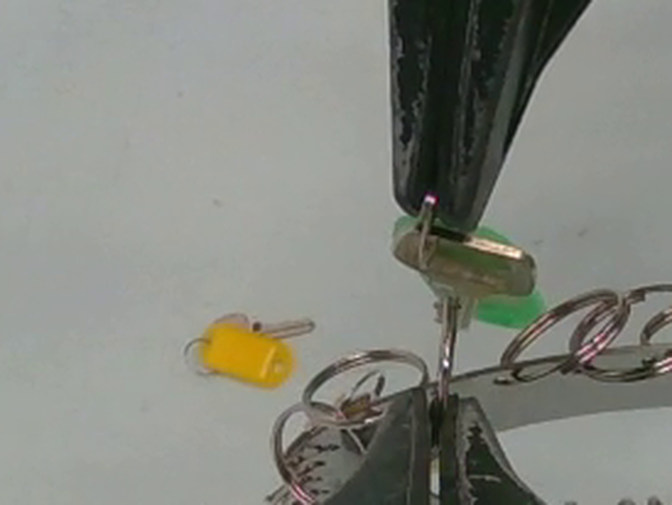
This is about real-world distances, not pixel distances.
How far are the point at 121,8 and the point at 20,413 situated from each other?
0.250 m

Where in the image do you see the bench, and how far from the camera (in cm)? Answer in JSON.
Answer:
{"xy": [23, 74], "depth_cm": 60.6}

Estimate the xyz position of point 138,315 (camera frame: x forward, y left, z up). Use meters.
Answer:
(0.491, 0.097, -0.032)

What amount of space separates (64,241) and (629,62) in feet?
1.008

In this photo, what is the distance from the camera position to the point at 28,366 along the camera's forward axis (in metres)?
0.505

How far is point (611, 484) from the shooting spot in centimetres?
35.3

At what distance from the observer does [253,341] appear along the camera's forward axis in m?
0.444

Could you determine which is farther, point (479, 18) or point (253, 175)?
point (253, 175)

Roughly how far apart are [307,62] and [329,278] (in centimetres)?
13.0

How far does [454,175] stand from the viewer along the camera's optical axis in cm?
14.5

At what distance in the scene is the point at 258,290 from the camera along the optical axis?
1.529ft

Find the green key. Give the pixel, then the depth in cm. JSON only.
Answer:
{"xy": [491, 273], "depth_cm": 15.5}

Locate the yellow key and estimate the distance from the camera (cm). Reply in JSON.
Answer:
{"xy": [246, 354], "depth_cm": 44.3}

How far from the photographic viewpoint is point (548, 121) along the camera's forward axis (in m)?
0.438

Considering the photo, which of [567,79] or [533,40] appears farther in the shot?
[567,79]

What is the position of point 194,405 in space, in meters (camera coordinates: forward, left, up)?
(0.453, 0.064, -0.072)

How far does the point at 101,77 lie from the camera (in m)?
0.578

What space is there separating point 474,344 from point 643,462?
8.7 cm

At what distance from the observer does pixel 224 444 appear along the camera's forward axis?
43.8cm

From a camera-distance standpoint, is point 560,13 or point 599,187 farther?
point 599,187
